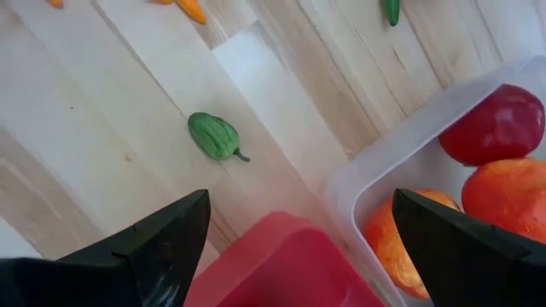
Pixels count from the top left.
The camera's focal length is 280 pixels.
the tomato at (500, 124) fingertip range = 174 mm
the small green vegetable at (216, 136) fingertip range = 101 mm
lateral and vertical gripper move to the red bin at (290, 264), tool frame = right: 1 mm, down: 110 mm
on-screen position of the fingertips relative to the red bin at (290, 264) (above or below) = above
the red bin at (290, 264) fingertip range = 140 mm
